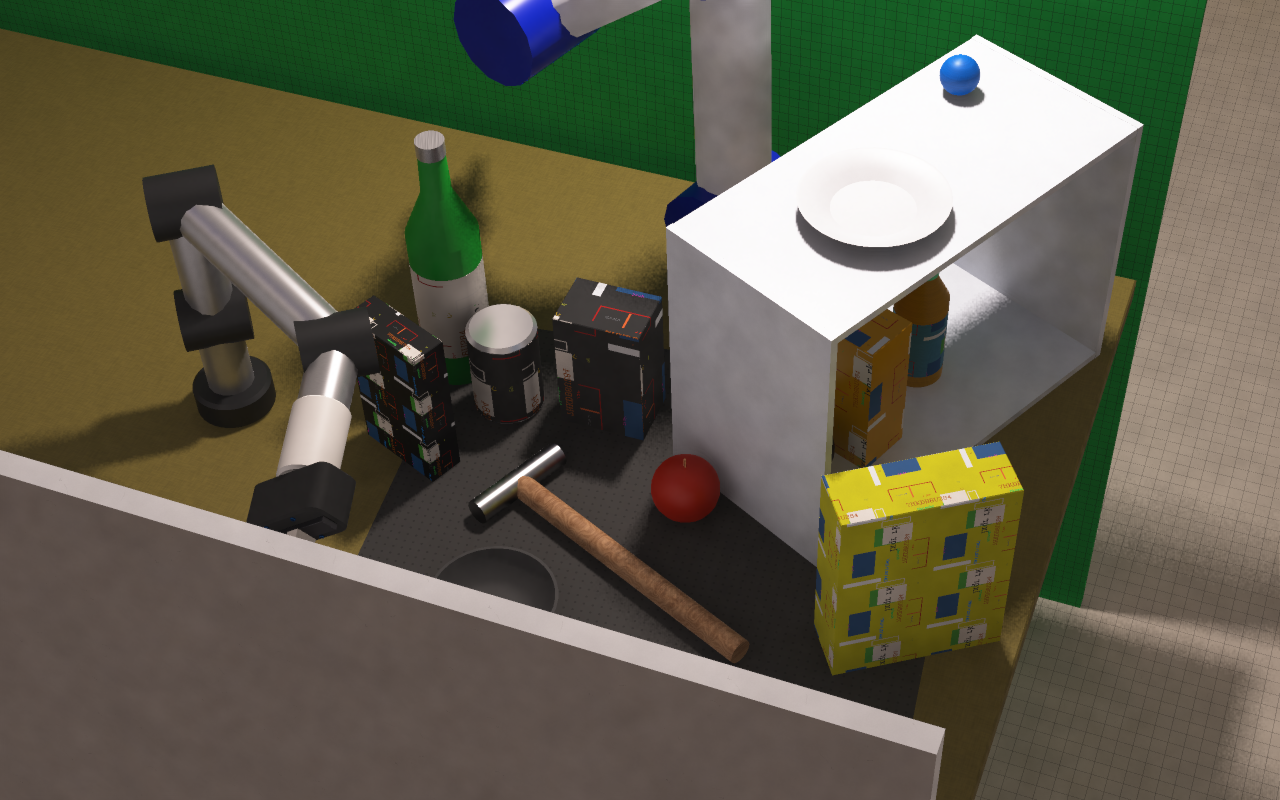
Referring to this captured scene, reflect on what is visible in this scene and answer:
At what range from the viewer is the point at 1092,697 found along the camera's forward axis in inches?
98.75

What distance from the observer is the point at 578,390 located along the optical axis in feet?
6.494

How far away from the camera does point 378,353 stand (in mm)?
1888

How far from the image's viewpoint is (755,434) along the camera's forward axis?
183.0 centimetres

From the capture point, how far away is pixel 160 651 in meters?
1.440

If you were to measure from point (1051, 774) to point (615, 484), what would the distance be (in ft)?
2.684

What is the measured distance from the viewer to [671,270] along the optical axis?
70.62 inches

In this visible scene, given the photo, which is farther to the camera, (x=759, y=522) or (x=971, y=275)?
(x=971, y=275)

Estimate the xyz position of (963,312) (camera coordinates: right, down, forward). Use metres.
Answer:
(0.354, -0.096, 2.105)

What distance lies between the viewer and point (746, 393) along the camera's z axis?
5.919 feet

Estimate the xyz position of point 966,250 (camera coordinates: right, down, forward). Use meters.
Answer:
(0.294, -0.135, 1.733)

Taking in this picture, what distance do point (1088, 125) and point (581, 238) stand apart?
63.2 centimetres

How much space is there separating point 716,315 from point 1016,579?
393 mm

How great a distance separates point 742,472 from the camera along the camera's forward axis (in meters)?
1.888

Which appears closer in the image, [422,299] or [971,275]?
[422,299]

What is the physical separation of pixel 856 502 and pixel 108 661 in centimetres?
62.8

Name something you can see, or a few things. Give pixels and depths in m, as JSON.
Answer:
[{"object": "can", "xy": [505, 363], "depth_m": 1.953}, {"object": "bottle", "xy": [444, 257], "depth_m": 1.935}]
